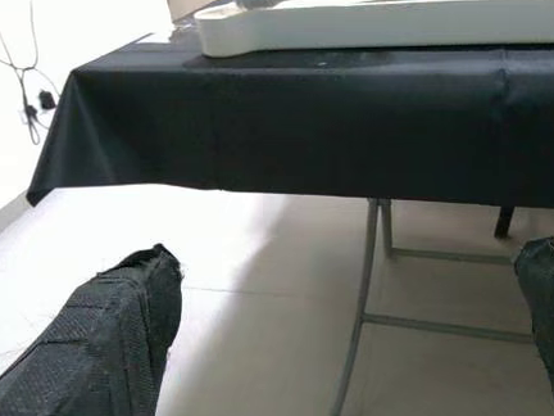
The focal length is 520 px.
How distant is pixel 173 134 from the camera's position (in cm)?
43.3

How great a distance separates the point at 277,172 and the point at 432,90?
0.131m

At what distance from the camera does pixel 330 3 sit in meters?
0.396

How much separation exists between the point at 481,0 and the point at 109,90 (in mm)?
302

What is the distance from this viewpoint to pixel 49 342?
0.072 metres

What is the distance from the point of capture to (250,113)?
0.392 metres

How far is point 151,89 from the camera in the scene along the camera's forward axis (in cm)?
42.7

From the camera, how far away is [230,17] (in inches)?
16.42

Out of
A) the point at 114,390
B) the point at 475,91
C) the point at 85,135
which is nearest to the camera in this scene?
the point at 114,390

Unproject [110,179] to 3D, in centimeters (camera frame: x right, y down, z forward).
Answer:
(-15.0, -2.6, 47.8)

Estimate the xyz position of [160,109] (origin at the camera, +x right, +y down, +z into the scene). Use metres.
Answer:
(-0.095, -0.080, 0.429)

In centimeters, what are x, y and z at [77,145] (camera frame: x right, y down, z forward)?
(-17.5, -5.4, 46.5)

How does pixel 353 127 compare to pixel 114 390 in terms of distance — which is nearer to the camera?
pixel 114 390

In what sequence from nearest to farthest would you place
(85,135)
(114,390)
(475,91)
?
1. (114,390)
2. (475,91)
3. (85,135)

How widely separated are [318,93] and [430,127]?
82 mm

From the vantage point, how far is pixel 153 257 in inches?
3.73

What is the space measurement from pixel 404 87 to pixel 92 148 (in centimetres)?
28.0

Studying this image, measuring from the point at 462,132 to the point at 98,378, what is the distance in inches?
12.23

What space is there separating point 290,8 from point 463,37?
0.434ft

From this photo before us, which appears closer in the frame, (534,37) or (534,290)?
(534,290)

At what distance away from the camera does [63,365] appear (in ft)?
0.221

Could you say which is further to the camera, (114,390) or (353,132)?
(353,132)

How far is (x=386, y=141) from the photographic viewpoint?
356mm
